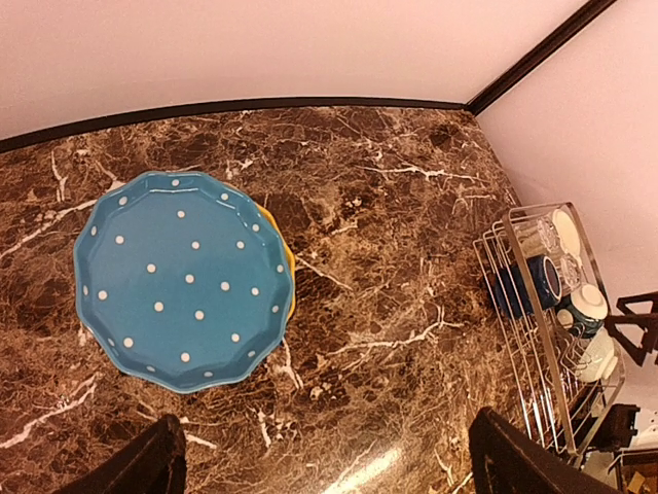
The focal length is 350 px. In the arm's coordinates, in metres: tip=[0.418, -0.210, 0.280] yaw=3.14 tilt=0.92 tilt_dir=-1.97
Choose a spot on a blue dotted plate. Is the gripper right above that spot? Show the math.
Blue dotted plate: at (183, 280)
Where the gripper would land: (206, 402)
Error right in the picture ≈ -0.034 m
Error up in the picture ≈ 0.103 m
Picture right, in the arm's axes = (cos(yaw), sin(yaw)) = (cos(3.14), sin(3.14)) = (-1.000, 0.002)
Picture up, in the arm's axes = (-sin(yaw), cos(yaw)) = (-0.002, -1.000)
Move = error right × picture right + error up × picture up = -0.034 × (-1.000, 0.002) + 0.103 × (-0.002, -1.000) = (0.034, -0.103) m
Target = tip + move = (0.418, -0.210) + (0.034, -0.103) = (0.452, -0.313) m
Distance to move = √(0.034² + (-0.103)²) = 0.108 m
Lined up (within 0.02 m)? 0.108 ≥ 0.02, so no
